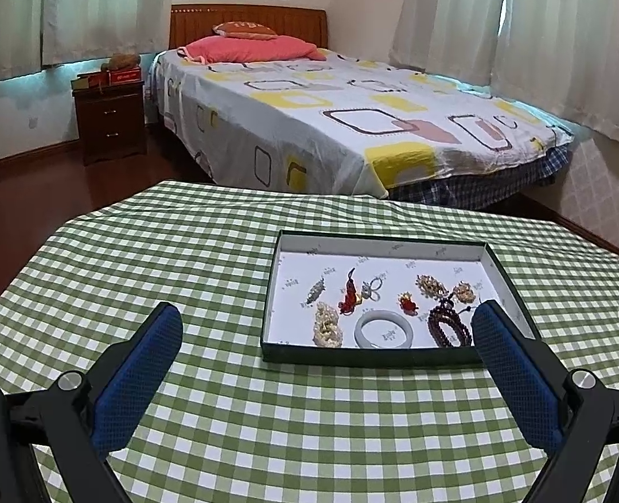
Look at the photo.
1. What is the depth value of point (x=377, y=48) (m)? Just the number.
2.26
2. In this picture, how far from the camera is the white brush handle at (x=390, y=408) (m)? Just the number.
No white brush handle in this image.
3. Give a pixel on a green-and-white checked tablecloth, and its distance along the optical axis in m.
(x=271, y=467), 0.27 m
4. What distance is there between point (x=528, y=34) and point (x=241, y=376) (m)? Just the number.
1.94
